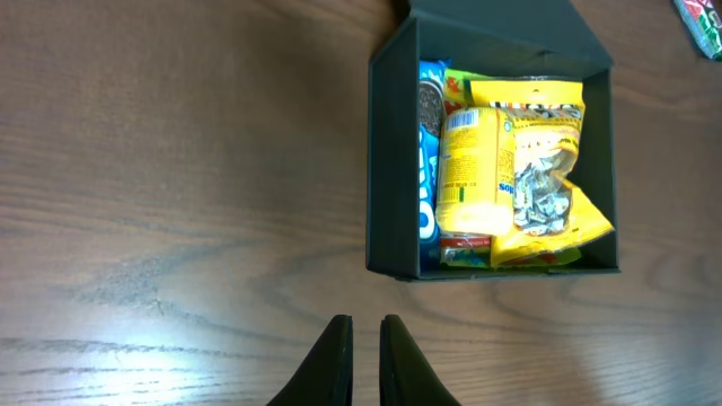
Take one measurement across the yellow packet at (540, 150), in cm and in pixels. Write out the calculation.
Real size ≈ 15.1 cm
Opposite edges: (533, 80), (552, 251)
Apparent size = √((552 − 533)² + (251 − 80)²) = 172 px
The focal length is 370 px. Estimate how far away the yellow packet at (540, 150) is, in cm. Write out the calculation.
Distance = focal length × real size ÷ apparent size = 370 × 15.1 ÷ 172 = 32.5 cm
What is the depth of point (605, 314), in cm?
40.4
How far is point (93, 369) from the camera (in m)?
0.24
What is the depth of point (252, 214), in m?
0.28
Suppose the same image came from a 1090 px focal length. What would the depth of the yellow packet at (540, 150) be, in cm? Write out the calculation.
Distance = focal length × real size ÷ apparent size = 1090 × 15.1 ÷ 172 = 95.7 cm
